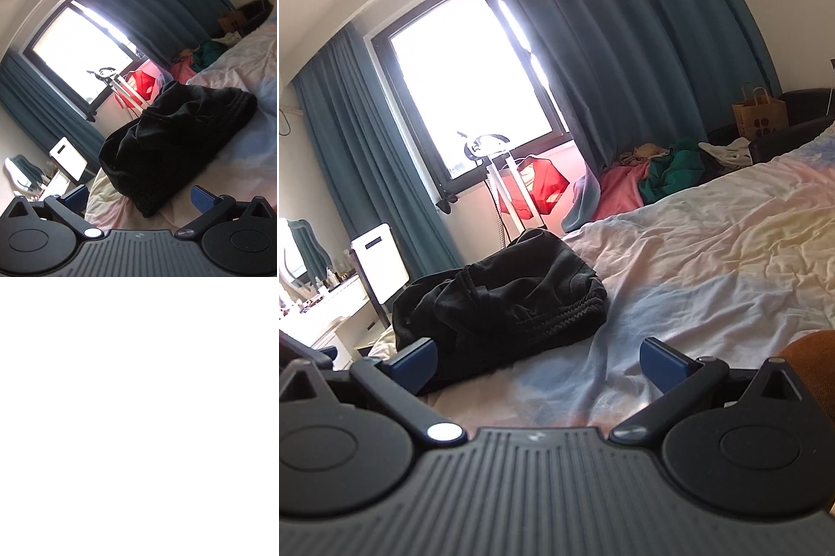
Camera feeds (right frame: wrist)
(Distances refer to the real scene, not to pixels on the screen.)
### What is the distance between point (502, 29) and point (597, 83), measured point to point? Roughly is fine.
They're about 76 centimetres apart.

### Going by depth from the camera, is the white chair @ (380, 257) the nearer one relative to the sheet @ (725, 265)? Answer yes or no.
no

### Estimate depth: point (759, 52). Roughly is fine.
About 127 centimetres from the camera.

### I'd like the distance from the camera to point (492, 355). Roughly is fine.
Close to 47 centimetres.

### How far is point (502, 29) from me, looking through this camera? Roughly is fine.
It's 154 centimetres away.

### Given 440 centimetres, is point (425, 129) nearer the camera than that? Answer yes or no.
yes

